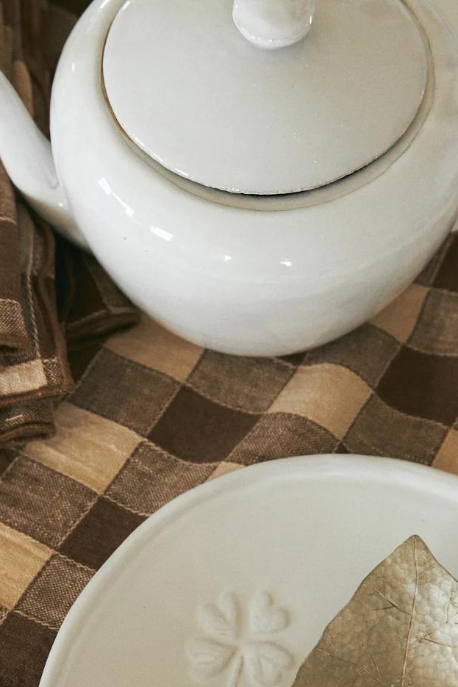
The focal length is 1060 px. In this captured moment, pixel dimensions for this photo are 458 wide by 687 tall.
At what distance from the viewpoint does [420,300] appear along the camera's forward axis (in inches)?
26.2

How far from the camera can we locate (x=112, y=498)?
0.59 meters

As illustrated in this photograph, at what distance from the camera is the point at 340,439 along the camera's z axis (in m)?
0.60

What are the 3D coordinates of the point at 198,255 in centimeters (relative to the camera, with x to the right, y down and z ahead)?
(-1, -4, 50)

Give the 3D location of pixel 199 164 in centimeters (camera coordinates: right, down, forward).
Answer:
(-1, -8, 49)

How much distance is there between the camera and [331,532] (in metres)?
0.54

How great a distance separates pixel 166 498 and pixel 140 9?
0.25m

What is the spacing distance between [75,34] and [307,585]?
30 centimetres

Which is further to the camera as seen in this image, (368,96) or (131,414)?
(131,414)

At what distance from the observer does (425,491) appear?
54 cm

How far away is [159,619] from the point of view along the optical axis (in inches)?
20.0

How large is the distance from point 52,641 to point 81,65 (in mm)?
289

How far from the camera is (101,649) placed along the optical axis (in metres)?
0.49

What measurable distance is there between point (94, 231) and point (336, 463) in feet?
0.56

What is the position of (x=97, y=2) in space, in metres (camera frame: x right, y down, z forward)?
(-0.07, -0.17, 0.55)

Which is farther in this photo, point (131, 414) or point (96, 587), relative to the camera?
point (131, 414)

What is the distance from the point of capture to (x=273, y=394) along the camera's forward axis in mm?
627

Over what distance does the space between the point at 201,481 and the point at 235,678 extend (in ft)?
0.42

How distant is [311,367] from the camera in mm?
626

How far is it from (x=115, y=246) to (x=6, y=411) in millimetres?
125
